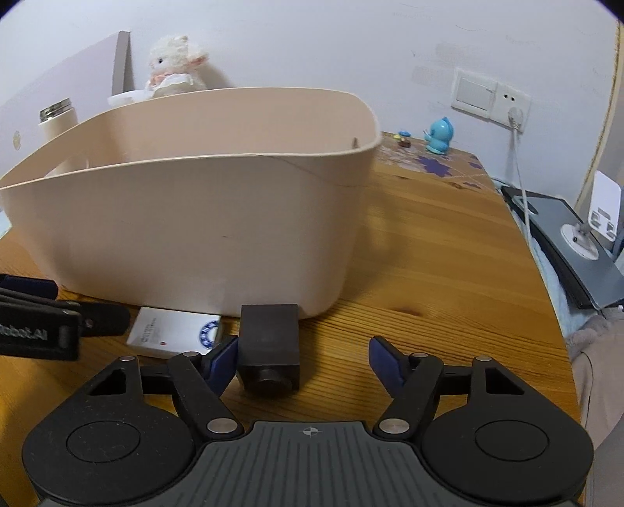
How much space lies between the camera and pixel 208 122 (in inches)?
10.64

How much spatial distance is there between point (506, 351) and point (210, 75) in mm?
726

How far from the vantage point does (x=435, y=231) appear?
0.934 feet

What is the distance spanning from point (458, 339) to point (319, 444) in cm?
17.1

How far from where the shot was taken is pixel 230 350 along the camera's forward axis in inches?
4.74

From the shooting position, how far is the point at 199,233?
12.7 centimetres

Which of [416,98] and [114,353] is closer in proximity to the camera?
[114,353]

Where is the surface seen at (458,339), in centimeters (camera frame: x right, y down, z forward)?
(10.6, 4.8, 18.8)

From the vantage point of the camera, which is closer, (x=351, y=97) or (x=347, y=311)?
(x=347, y=311)

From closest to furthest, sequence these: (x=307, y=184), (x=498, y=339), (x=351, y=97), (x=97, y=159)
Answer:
(x=307, y=184), (x=498, y=339), (x=351, y=97), (x=97, y=159)

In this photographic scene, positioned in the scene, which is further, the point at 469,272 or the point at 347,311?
the point at 469,272

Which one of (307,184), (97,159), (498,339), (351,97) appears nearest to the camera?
(307,184)

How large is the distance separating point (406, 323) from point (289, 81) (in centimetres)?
55.1

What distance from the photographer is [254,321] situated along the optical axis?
0.15m

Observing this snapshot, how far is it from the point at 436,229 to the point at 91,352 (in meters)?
0.34

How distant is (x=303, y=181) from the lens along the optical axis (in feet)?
0.36

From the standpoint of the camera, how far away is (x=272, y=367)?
0.13 m

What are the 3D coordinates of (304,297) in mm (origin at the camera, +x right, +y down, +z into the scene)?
(-4, 14, 165)

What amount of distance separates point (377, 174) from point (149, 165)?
332 mm

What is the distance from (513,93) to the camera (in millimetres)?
396

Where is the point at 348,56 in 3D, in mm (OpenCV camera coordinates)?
(70, -426, 453)

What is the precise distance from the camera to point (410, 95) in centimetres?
47.8

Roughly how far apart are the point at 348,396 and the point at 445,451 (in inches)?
4.61
